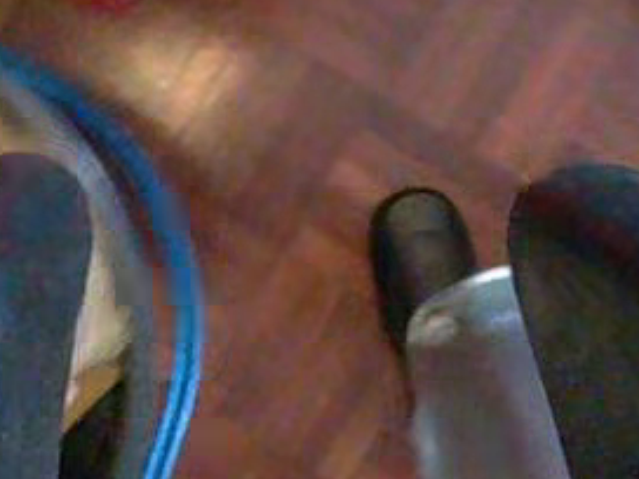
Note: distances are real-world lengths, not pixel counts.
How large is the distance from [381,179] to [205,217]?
12.2 cm

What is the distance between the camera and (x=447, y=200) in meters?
0.643

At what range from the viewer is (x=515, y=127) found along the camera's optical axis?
644mm

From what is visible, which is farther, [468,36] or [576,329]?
[468,36]

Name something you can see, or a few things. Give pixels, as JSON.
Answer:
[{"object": "bin", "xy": [116, 207]}]

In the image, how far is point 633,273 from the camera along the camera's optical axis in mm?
81

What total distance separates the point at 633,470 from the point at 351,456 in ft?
1.968

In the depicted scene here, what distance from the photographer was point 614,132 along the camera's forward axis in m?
0.648

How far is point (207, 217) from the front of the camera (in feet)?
2.092

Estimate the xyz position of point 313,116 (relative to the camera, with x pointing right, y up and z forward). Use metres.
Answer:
(-0.006, 0.083, 0.634)

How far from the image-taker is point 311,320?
65.2cm

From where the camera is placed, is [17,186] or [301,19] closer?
[17,186]

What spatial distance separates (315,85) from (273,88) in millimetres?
29

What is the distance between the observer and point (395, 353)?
0.659m

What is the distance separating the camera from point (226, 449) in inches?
25.92

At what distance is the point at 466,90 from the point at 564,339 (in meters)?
0.559

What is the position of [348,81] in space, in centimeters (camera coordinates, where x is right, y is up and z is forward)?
(1.8, 10.7, 63.3)
